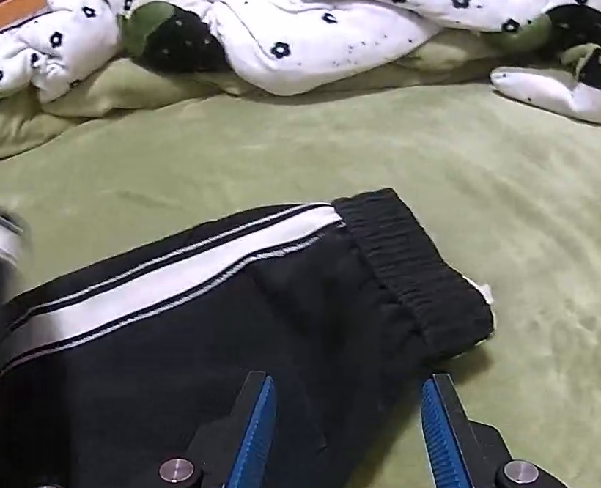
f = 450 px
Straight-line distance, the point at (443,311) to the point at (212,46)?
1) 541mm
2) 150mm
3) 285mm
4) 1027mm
1
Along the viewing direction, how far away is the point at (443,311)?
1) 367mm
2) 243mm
2
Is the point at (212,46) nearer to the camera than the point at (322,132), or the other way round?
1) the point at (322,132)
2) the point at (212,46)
1
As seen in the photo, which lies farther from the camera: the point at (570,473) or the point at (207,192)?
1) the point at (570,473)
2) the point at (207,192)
2
